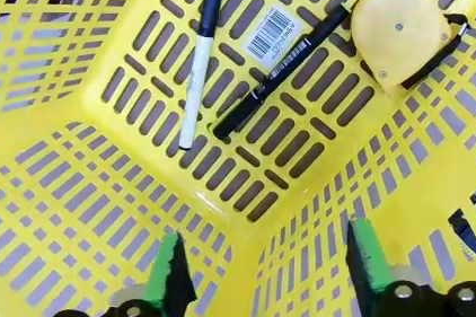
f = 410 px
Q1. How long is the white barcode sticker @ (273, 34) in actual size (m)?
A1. around 0.040 meters

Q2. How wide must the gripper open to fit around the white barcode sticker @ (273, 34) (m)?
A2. It measures about 0.026 meters.

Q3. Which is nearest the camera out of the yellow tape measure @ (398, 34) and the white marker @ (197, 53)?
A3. The yellow tape measure is in front.

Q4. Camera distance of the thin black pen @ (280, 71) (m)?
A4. About 0.269 meters from the camera.

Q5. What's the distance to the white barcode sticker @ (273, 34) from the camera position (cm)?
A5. Depth: 27.2 centimeters.

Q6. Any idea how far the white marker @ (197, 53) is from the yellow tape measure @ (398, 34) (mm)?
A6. 134 millimeters or so.

